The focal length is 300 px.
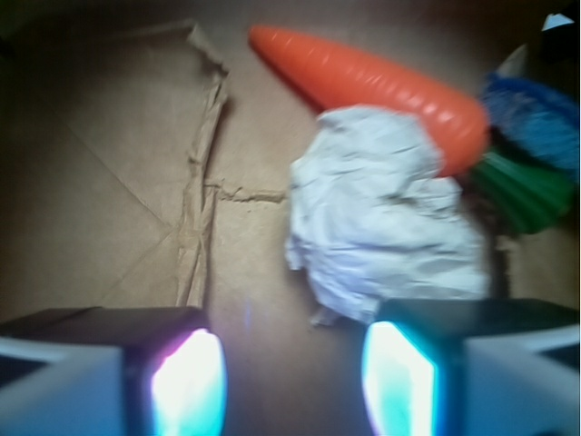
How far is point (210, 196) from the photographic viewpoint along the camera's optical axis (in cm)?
10.1

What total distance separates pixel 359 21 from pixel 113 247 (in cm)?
12.7

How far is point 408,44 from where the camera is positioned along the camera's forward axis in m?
0.118

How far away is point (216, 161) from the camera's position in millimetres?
106

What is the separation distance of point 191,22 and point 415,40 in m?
0.091

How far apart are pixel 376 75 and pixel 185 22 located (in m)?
0.077

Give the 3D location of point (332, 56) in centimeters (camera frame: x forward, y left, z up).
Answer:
(10.2, -2.0, 5.8)

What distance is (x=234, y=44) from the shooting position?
116 millimetres

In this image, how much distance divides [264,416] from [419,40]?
0.152 metres

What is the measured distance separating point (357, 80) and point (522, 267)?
0.088 m

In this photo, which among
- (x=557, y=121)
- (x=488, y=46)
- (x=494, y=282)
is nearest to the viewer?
(x=557, y=121)

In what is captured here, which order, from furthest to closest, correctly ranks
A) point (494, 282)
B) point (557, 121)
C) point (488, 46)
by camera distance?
point (488, 46)
point (494, 282)
point (557, 121)

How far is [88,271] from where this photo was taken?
9.4 cm

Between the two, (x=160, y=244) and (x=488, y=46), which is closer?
(x=160, y=244)

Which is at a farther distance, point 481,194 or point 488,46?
point 488,46

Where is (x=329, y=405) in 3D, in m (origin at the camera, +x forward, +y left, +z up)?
(0.090, -0.017, -0.056)

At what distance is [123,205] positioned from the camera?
0.326 ft

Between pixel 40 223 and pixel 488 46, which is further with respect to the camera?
pixel 488 46

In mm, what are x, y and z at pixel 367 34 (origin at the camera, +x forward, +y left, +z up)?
(118, -37, 77)

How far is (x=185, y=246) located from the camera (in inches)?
3.82

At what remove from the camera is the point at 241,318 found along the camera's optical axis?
9.4cm

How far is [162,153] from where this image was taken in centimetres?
10.3
